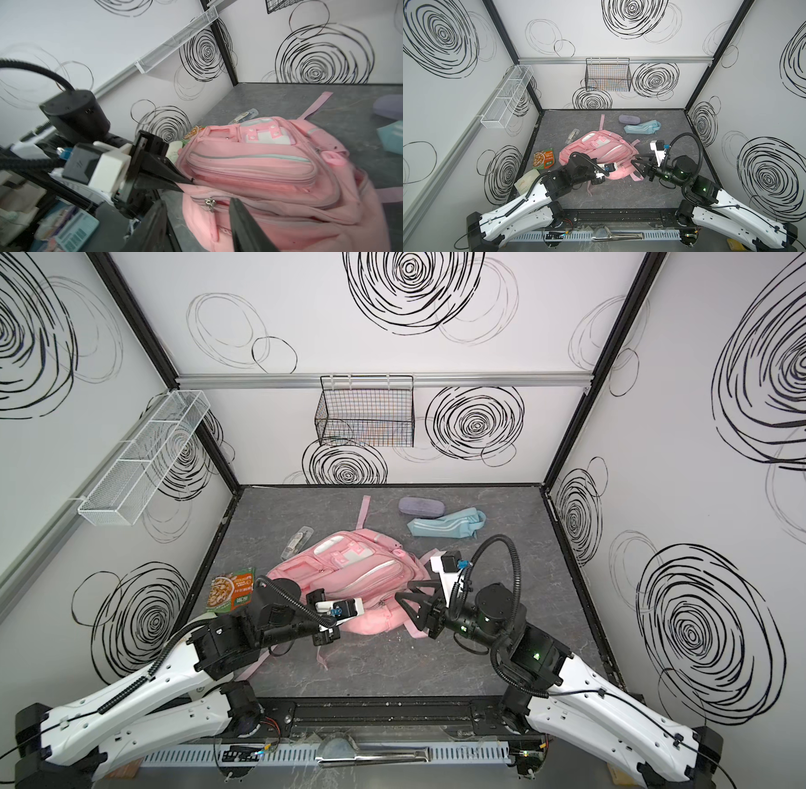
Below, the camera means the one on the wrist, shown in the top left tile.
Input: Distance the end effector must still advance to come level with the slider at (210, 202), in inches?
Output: about 2.0 inches
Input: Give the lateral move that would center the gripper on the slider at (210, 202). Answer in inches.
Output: right by 0.7 inches
